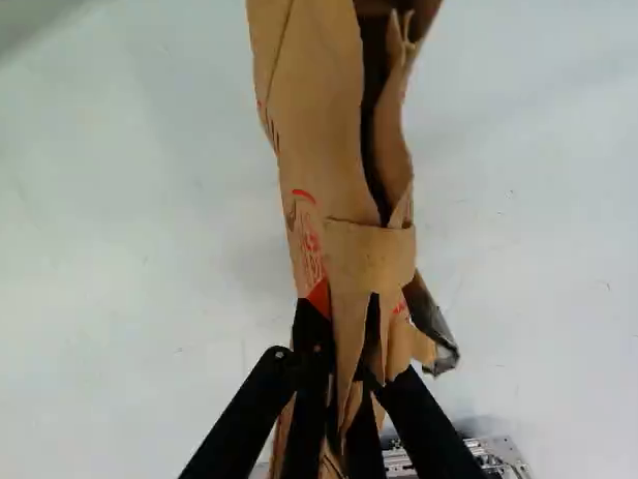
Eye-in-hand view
The camera is separated from the spot at pixel (x=144, y=370) by 55.0 centimeters.
The image puts the spot at pixel (x=387, y=428) at a depth of 52.9 centimeters.
The z-distance from the camera to the spot at pixel (x=610, y=121) is 37.9 centimeters.
In the comparison between the spot at pixel (x=503, y=29) and the spot at pixel (x=157, y=264), the closer to the camera is the spot at pixel (x=503, y=29).
From the look of it, the spot at pixel (x=57, y=384) is 57.8 centimeters from the camera.
From where the picture was taken, the spot at pixel (x=184, y=452) is about 59.8 centimeters away.
